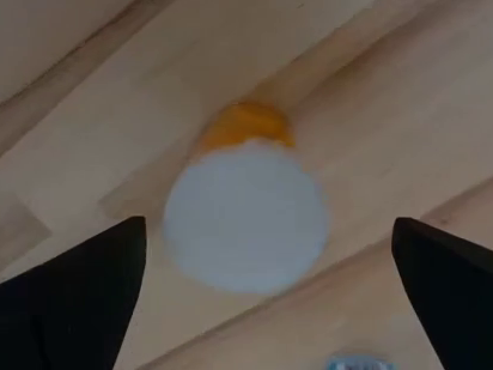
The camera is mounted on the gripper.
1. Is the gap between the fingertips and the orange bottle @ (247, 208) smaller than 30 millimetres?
Yes
